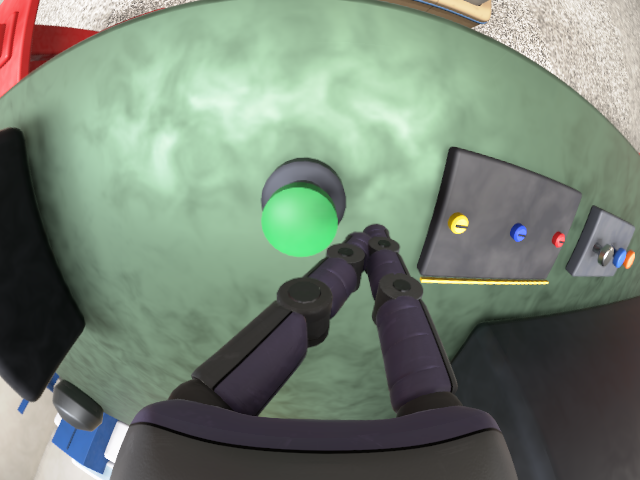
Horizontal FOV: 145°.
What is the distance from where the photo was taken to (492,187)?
20.5 cm

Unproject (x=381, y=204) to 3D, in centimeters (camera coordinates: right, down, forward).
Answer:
(6.0, -3.4, 23.9)

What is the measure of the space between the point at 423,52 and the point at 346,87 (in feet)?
0.263

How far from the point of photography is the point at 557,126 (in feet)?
0.596

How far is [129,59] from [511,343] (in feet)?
1.907

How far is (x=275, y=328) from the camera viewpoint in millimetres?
68

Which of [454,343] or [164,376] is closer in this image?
[454,343]

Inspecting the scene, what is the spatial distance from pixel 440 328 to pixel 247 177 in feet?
1.076

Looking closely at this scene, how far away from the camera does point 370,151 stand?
214 mm

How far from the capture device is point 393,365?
0.065 meters

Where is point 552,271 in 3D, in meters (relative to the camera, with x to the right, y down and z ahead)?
(0.376, 0.051, 0.283)

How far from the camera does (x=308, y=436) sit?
0.034 m

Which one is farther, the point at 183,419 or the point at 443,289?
the point at 443,289

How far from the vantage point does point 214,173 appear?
0.224 meters

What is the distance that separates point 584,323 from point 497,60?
0.501 metres

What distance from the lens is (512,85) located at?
0.170 m

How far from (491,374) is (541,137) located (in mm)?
301

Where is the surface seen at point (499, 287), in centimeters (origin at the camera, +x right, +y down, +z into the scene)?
(25.7, 6.8, 29.4)

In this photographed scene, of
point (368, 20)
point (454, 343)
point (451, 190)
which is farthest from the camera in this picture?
point (454, 343)

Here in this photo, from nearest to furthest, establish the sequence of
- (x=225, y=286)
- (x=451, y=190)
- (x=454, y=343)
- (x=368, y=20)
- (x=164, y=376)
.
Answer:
1. (x=368, y=20)
2. (x=451, y=190)
3. (x=225, y=286)
4. (x=454, y=343)
5. (x=164, y=376)

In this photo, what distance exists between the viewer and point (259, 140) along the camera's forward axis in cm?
21.0

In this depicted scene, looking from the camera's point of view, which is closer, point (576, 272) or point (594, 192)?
point (594, 192)

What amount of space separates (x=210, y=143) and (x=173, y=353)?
0.379m
